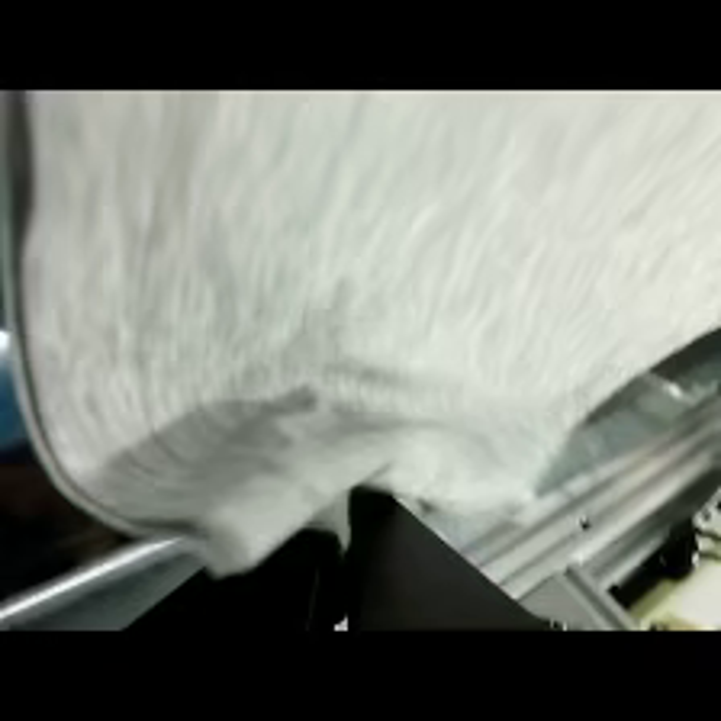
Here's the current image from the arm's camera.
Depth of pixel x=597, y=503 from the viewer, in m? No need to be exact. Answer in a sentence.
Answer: Pixel x=597, y=503 appears at a camera distance of 0.40 meters.
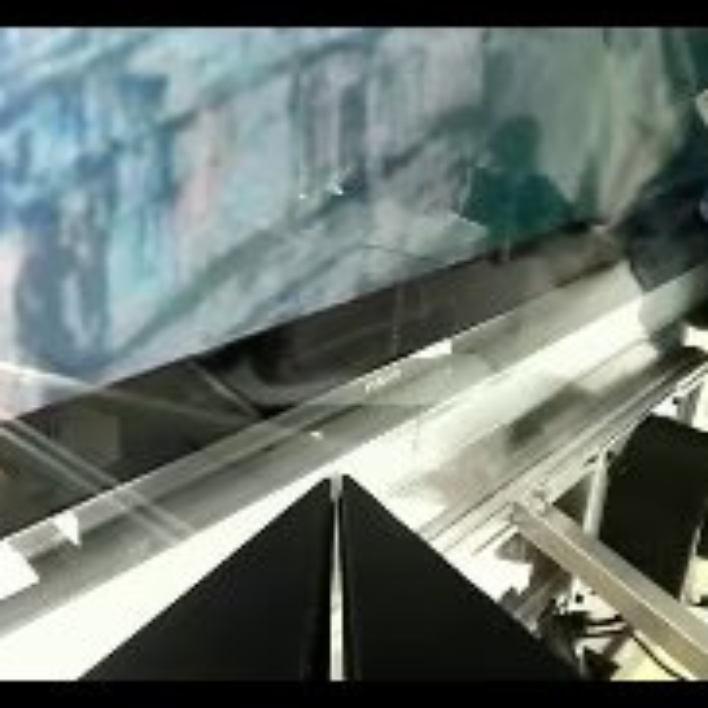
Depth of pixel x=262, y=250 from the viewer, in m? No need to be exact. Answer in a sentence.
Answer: Pixel x=262, y=250 appears at a camera distance of 0.36 meters.
